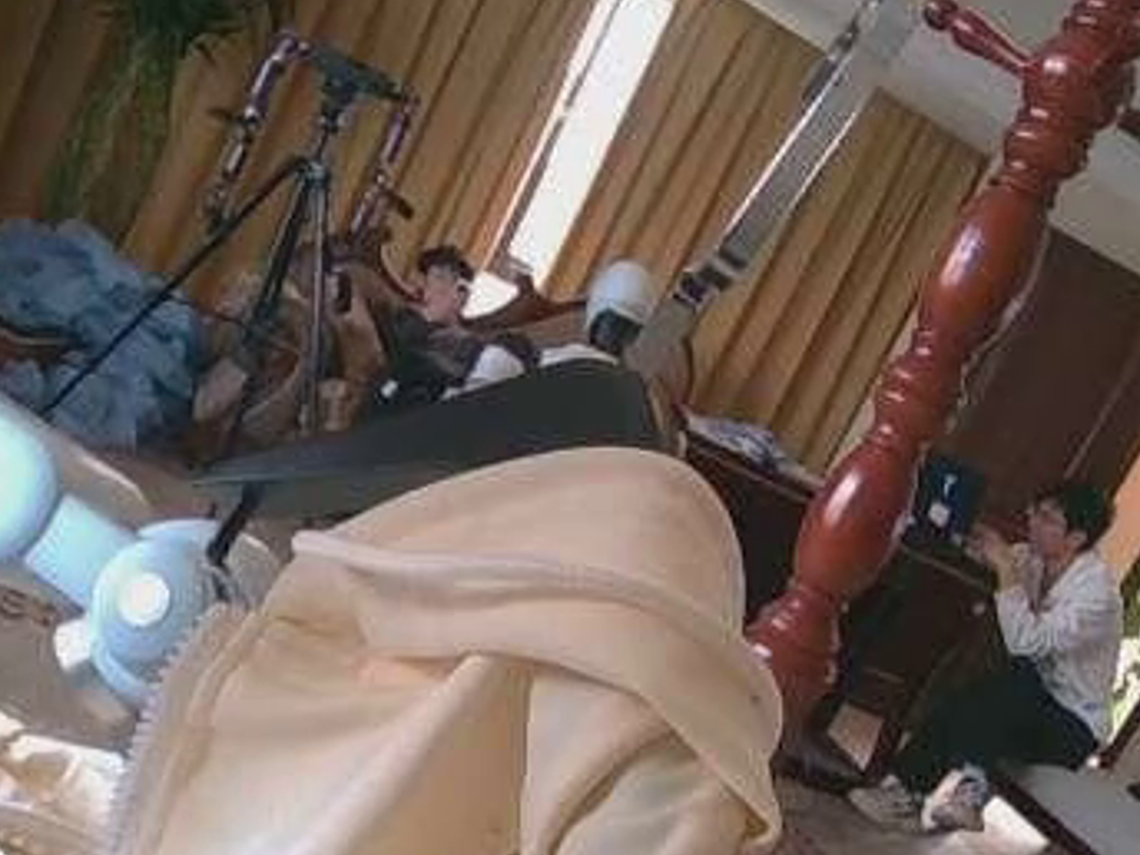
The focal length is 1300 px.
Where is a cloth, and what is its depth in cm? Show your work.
Position in the image: (1058, 624)
Opposite edges: (1006, 641), (1119, 647)
Size in pixels = √((1119 − 1006)² + (647 − 641)²) = 113 px
Physical size ≈ 35.5 cm
Distance from the camera = focal length × physical size / size in pixels = 1300 × 35.5 / 113 = 408.4 cm
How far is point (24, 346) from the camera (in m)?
3.568
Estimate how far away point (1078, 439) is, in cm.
518.5
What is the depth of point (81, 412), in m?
3.605
